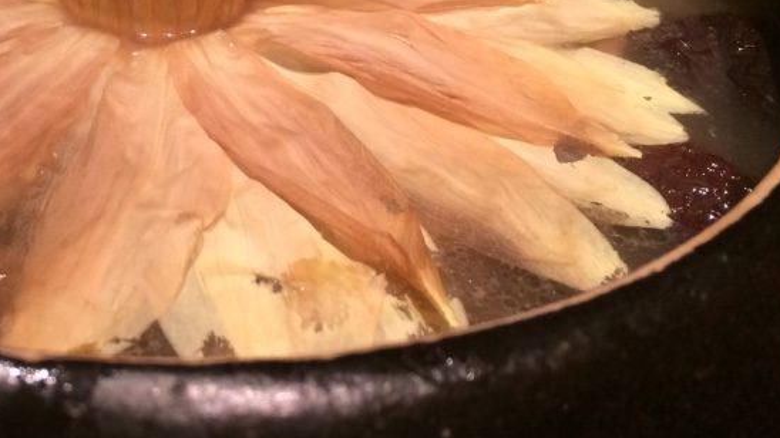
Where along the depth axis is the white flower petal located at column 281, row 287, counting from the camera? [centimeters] 27.2 centimeters
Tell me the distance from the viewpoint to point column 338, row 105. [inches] 11.9 inches
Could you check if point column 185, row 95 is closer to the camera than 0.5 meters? Yep
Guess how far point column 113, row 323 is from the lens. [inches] 10.4 inches
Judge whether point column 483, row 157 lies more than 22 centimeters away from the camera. Yep
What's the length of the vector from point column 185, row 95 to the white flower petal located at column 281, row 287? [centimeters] 4.0 centimeters
